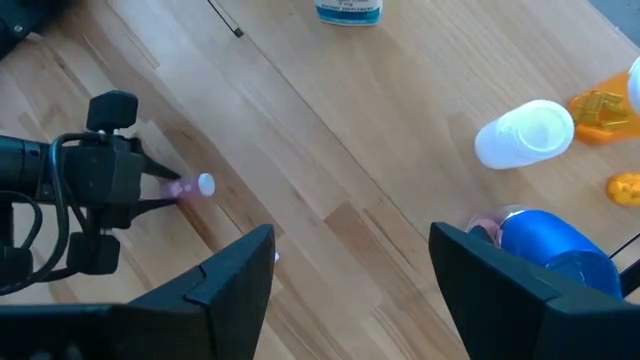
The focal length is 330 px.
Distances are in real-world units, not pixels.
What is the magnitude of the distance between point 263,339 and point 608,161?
0.380 m

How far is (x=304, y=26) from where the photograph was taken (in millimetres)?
251

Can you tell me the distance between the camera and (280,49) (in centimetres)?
25.2

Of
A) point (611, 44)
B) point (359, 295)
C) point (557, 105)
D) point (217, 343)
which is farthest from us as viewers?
point (359, 295)

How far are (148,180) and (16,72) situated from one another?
256 millimetres

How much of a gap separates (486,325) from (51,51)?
23.60 inches

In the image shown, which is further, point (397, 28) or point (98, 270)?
point (98, 270)

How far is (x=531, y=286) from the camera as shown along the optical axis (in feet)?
0.209

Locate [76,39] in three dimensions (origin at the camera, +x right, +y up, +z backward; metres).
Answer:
(-0.346, 0.195, -0.442)

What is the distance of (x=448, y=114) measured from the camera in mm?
235

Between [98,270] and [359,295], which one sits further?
[359,295]

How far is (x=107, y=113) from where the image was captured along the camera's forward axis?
303 millimetres

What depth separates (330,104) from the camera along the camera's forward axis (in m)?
0.245

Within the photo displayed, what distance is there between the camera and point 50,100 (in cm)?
44.1

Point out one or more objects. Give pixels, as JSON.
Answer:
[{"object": "blue bottle", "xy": [545, 245]}]

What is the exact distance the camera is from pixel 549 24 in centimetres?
22.9

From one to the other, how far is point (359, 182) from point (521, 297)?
1.066 ft

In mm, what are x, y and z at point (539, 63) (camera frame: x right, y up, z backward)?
(152, 84, -228)
